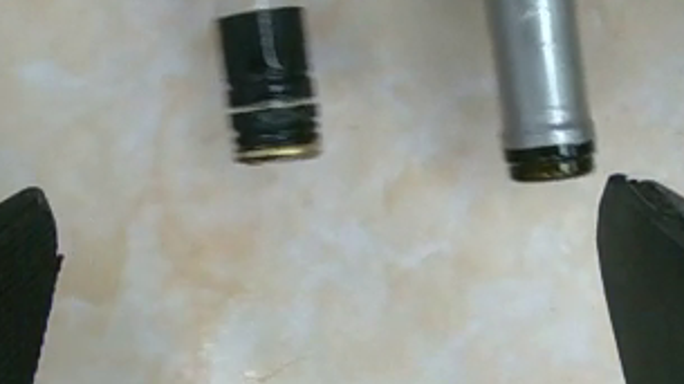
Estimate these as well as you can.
Prompt: Next: overall length of the black cap at (x=261, y=34). (Unit: inches)
Response: About 1.8 in.

Prompt: For a 2 in opening, is the black cap at (x=261, y=34) narrow enough?
Response: Yes.

Prompt: What is the distance between the camera and the black cap at (x=261, y=34) in inches?
Response: About 12.0 in.

